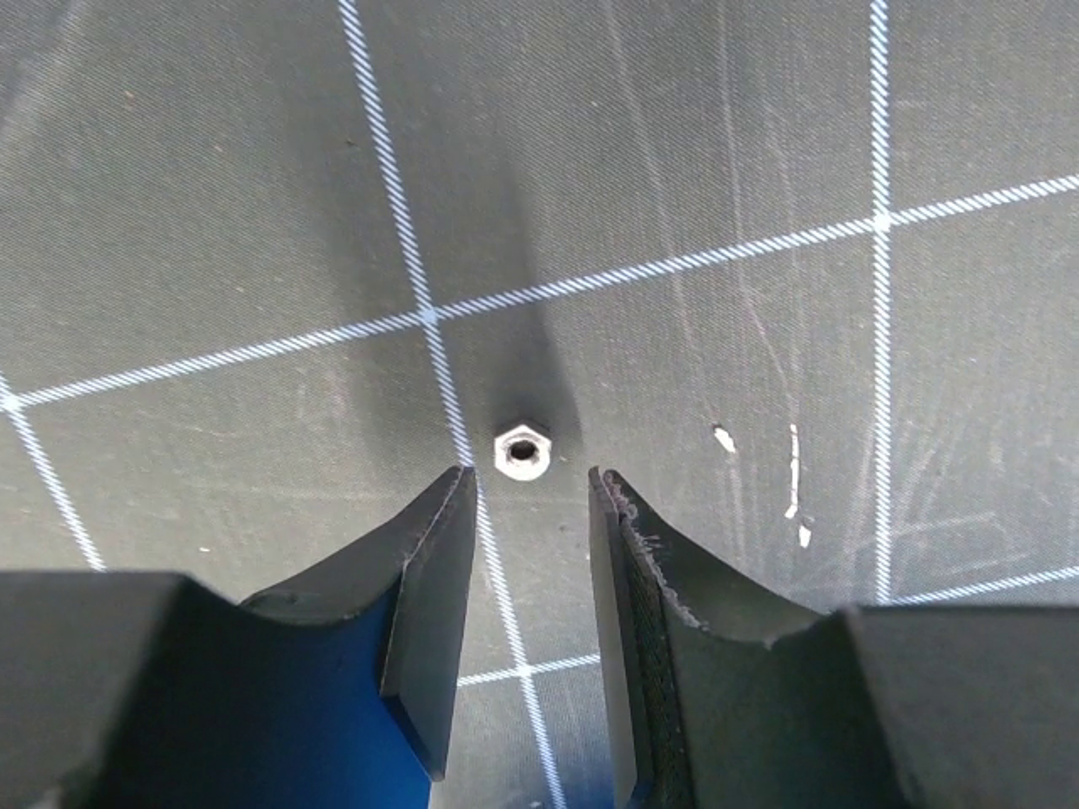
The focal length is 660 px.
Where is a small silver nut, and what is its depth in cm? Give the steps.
Position in the image: (523, 447)
Edge pixels: (494, 451), (550, 451)
Size in the image = 550 - 494 = 56 px
Physical size: about 1.4 cm
Depth = focal length * physical size / size in the image = 660 * 1.4 / 56 = 16.5 cm
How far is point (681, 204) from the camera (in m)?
0.145
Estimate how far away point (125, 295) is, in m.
0.148
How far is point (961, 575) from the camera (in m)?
0.184
